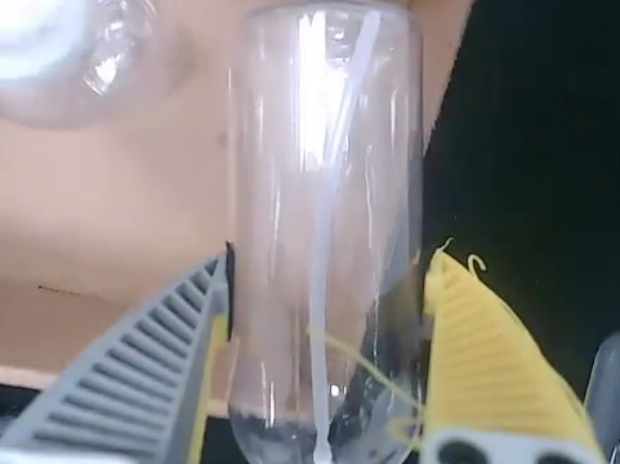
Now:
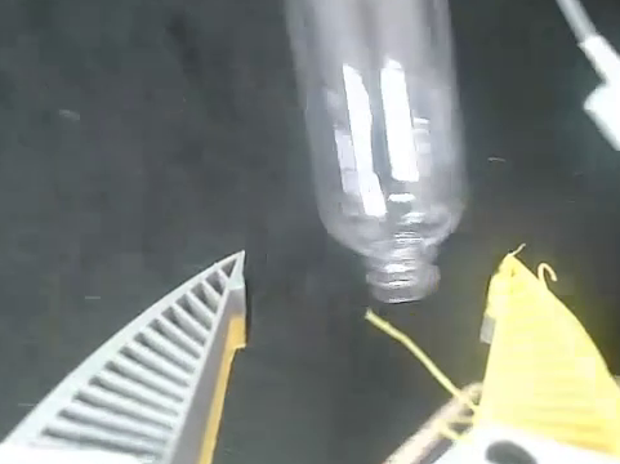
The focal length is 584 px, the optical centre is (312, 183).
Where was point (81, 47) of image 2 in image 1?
out of view
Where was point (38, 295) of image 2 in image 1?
out of view
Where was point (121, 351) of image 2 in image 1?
on the gripper
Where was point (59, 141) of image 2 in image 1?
out of view
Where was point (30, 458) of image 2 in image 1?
on the gripper
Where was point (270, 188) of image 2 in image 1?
out of view
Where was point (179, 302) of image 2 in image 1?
on the gripper
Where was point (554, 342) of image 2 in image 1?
on the gripper
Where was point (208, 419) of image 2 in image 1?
on the gripper
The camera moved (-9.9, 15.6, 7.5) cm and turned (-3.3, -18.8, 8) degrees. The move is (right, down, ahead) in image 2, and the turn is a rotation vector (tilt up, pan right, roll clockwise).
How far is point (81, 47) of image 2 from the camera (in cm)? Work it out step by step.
Match in image 1: out of view, so can't triangulate
Estimated depth ≈ 21.0 cm
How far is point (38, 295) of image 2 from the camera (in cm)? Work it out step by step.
Match in image 1: out of view, so can't triangulate
Estimated depth ≈ 23.8 cm
